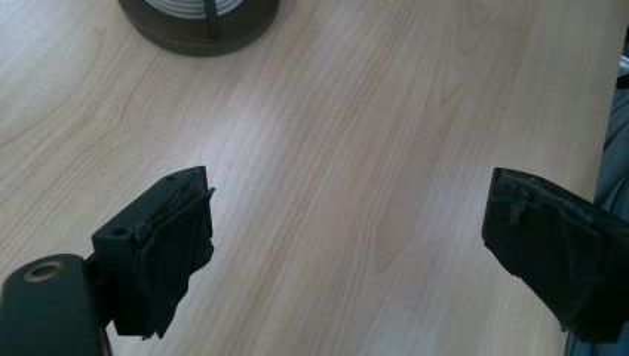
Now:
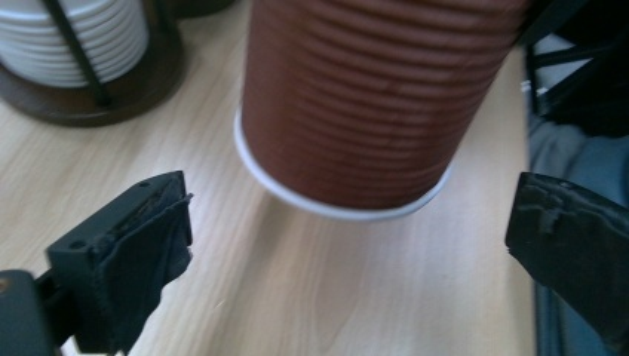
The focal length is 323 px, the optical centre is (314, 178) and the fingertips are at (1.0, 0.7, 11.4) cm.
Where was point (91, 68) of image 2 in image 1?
[213, 2]
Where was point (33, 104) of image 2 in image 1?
[159, 31]
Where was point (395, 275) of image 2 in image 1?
[450, 220]
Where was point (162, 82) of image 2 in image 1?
[262, 20]
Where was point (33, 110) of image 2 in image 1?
[159, 37]
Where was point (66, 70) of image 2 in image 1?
[189, 3]
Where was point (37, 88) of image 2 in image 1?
[163, 17]
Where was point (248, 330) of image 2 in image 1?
[318, 242]
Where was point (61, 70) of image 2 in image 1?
[185, 3]
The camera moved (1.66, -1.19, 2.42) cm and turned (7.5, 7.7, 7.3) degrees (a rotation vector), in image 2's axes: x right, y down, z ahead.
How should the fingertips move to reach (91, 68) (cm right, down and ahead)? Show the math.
Match in image 1: (213, 2)
Lens distortion: small
With the camera's turn undone = (213, 2) rotated by (-7.5, -7.7, -7.3) degrees = (151, 62)
Parallax in x = 151 - 91 = 60 px
Pixels from centre = 151 - 314 = -163 px
Depth = (focal length * move right - pixels from centre * move ahead) / parallax = (323 * 1.66 - (-163) * 2.42) / 60 = (536.18 - (-394.46)) / 60 = 930.64 / 60 = 15.5 cm
Right of the camera = (x - centre x) * depth / focal length = (91 - 314) * 15.5 / 323 = -10.7 cm
Down from the camera = (y - centre y) * depth / focal length = (68 - 178) * 15.5 / 323 = -5.3 cm
From the fingertips = (right, down, depth) - fingertips = (-10.7, -5.3, 15.5) - (1.0, 0.7, 11.4) = (-11.7, -6.0, 4.1) cm
Between the fingers? no
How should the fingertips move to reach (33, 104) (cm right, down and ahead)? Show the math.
Match in image 1: (159, 31)
Lens distortion: small
With the camera's turn undone = (159, 31) rotated by (-7.5, -7.7, -7.3) degrees = (95, 94)
Parallax in x = 95 - 33 = 62 px
Pixels from centre = 95 - 314 = -219 px
Depth = (focal length * move right - pixels from centre * move ahead) / parallax = (323 * 1.66 - (-219) * 2.42) / 62 = (536.18 - (-529.98)) / 62 = 1066.16 / 62 = 17.2 cm
Right of the camera ≈ -15.1 cm
Down from the camera ≈ -4.0 cm
From the fingertips = (right, down, depth) - fingertips = (-15.1, -4.0, 17.2) - (1.0, 0.7, 11.4) = (-16.1, -4.7, 5.8) cm
Between the fingers? no
